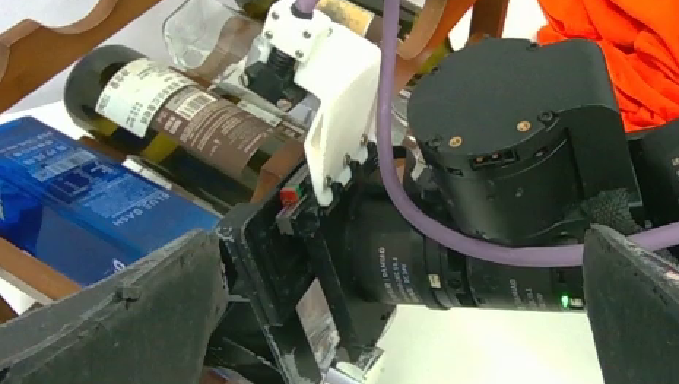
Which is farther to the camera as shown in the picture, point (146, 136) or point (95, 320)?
point (146, 136)

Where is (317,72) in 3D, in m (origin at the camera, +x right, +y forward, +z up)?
(-0.008, 0.258, 0.049)

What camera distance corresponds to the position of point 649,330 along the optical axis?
0.342 ft

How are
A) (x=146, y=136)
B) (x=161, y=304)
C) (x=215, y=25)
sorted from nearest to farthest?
(x=161, y=304)
(x=146, y=136)
(x=215, y=25)

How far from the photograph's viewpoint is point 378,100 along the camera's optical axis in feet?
0.906

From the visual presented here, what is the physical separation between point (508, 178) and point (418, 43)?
24.8 centimetres

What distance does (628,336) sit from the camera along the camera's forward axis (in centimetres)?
11.4

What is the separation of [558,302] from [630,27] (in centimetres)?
59.5

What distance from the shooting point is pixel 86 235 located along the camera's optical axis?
38.8cm

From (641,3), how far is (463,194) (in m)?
0.635

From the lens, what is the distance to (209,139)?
1.454 ft

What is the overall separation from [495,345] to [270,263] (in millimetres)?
344

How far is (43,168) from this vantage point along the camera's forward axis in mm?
419

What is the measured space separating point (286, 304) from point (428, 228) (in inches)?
2.65

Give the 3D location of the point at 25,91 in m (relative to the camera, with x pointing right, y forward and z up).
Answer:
(-0.197, 0.418, 0.064)

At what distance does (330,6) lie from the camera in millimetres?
545

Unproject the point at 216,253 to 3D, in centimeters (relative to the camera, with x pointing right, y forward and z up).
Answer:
(-2.8, 15.1, -1.4)

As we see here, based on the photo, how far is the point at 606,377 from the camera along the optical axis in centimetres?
12.8

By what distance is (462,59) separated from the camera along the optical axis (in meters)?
0.215

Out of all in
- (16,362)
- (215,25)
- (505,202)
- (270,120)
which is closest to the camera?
(16,362)

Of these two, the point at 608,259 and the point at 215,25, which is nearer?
the point at 608,259

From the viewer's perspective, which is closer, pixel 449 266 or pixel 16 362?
pixel 16 362

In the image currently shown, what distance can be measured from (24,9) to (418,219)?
0.590m
